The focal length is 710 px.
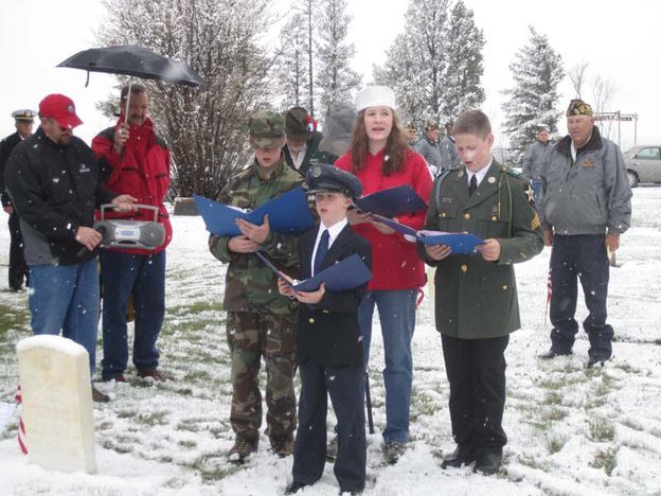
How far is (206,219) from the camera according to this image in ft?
12.9

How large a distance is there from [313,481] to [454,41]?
41093 millimetres

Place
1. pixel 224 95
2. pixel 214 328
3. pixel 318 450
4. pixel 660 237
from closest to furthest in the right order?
pixel 318 450 → pixel 214 328 → pixel 660 237 → pixel 224 95

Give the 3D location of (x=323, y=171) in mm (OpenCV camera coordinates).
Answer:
(-34, -384, 3566)

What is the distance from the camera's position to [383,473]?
3.99m

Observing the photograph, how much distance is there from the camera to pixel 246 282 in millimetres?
4090

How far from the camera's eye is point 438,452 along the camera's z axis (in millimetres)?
4269

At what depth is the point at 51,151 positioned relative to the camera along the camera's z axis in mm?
4912

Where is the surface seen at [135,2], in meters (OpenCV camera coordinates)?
(-6.37, -7.99, 23.21)

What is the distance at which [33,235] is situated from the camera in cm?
495

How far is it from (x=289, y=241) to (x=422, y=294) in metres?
1.25

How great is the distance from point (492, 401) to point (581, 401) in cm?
159

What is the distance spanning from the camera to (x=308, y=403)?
3.70 meters

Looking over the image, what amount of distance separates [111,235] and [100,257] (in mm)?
600

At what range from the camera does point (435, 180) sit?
13.4ft

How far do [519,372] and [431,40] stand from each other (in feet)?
123

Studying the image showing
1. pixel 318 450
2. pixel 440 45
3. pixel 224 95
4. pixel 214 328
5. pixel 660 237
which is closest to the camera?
pixel 318 450

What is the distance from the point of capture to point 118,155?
560 cm

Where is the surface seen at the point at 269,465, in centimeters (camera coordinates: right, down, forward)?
(-35, 124, 407)

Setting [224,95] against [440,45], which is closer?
[224,95]

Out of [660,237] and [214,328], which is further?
[660,237]

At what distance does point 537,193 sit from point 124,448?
1227cm
